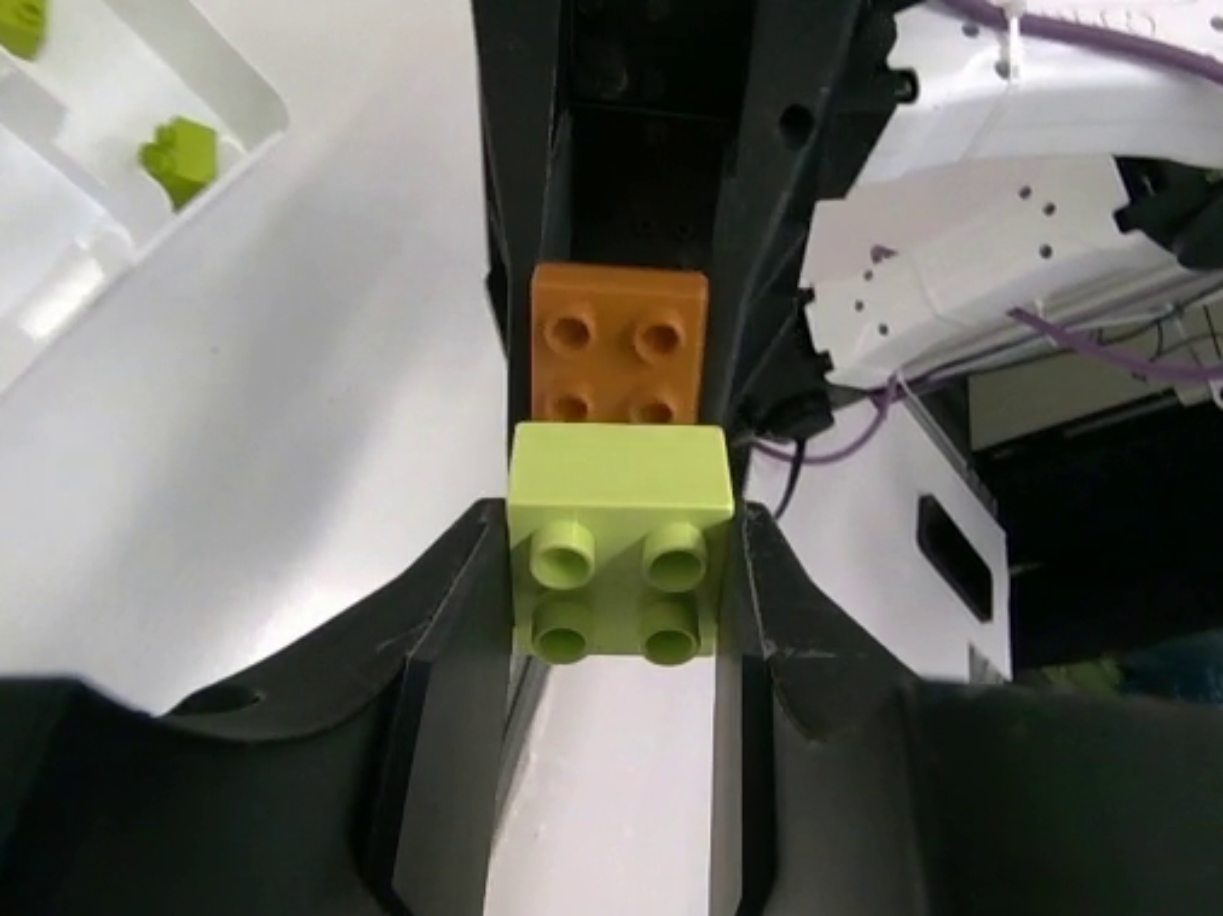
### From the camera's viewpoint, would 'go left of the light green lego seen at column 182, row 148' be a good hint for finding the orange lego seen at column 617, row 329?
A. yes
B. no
B

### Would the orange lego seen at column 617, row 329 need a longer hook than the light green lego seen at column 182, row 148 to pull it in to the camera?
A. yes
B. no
B

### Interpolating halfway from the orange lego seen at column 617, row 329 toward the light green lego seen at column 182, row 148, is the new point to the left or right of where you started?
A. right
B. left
B

